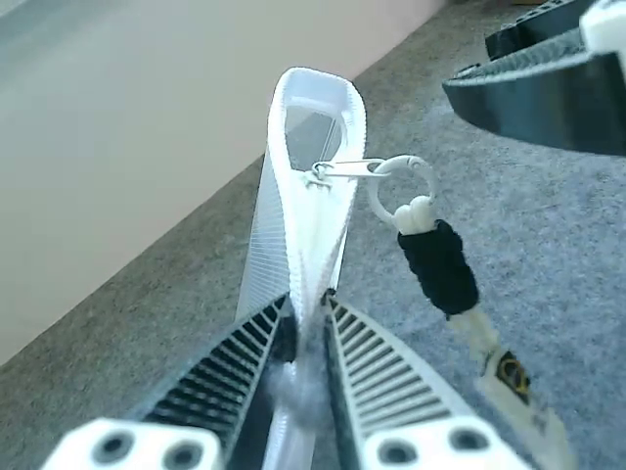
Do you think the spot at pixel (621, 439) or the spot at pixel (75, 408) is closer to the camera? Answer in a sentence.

The spot at pixel (621, 439) is closest.

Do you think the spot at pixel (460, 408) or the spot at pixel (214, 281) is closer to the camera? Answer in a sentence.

The spot at pixel (460, 408) is closest.

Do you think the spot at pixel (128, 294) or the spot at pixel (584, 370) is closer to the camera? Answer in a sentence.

The spot at pixel (584, 370) is closest.

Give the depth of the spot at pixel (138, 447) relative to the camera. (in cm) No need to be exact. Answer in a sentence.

Its depth is about 7 centimetres.

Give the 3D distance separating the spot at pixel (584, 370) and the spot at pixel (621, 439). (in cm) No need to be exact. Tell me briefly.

Estimated: 4 centimetres.

